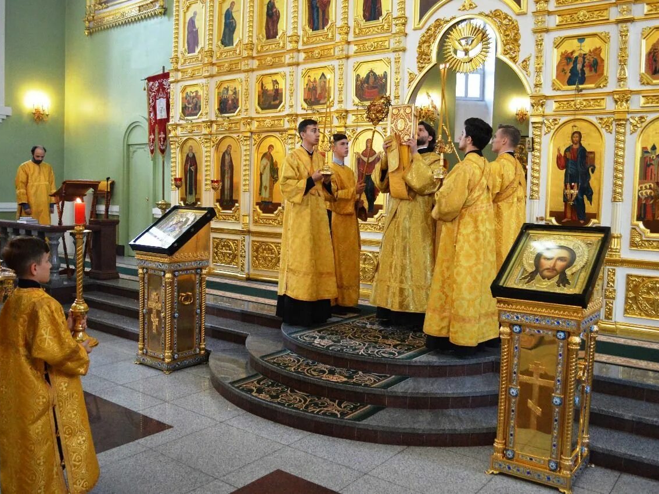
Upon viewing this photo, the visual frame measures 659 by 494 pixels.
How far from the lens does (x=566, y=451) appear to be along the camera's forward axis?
12.2 ft

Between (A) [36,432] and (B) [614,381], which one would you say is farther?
(B) [614,381]

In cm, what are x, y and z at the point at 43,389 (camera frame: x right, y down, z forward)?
(-140, 70, 297)

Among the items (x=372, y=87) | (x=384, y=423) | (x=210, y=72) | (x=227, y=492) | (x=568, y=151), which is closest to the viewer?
(x=227, y=492)

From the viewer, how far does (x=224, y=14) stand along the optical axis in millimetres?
10575

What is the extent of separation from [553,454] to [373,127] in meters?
5.81

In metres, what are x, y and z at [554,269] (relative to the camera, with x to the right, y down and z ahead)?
(1.42, 0.14, 3.85)

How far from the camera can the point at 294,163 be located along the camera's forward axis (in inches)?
244

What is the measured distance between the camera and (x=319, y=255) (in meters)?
6.32

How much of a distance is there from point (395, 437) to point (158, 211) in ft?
30.7

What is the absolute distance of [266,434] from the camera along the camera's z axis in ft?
15.0

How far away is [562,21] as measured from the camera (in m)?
7.04

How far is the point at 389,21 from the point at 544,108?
2616mm

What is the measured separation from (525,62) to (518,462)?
506cm

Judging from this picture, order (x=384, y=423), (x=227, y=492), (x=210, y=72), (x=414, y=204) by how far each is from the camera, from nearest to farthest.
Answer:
(x=227, y=492), (x=384, y=423), (x=414, y=204), (x=210, y=72)

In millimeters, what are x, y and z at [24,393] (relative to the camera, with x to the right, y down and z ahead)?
(-1475, 707, 2930)

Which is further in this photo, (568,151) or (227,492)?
(568,151)

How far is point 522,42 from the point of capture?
7.32 metres

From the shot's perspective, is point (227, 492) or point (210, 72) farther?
point (210, 72)

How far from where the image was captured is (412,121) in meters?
5.64

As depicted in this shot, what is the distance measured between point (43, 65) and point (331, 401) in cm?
1308

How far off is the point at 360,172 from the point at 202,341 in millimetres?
3625

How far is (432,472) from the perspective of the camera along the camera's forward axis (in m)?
3.99
